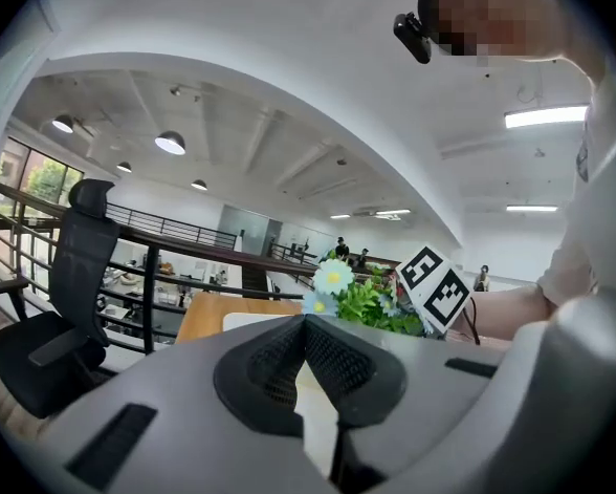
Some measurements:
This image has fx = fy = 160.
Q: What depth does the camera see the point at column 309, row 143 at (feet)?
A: The point at column 309, row 143 has a depth from the camera of 11.4 feet.
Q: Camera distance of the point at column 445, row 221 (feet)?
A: The picture puts the point at column 445, row 221 at a depth of 8.1 feet.
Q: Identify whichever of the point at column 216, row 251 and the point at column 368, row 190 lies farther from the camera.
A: Out of the point at column 216, row 251 and the point at column 368, row 190, the one further from the camera is the point at column 368, row 190.
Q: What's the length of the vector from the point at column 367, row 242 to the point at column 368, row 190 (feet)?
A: The segment joining the point at column 367, row 242 and the point at column 368, row 190 has a length of 6.7 feet.
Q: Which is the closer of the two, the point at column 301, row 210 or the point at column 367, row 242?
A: Between the point at column 367, row 242 and the point at column 301, row 210, the nearer to the camera turns out to be the point at column 367, row 242.
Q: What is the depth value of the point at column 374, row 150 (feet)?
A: Along the camera's viewing axis, the point at column 374, row 150 is 4.2 feet out.
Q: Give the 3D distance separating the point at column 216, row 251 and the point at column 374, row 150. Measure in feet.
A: Measured point to point, the point at column 216, row 251 and the point at column 374, row 150 are 5.1 feet apart.
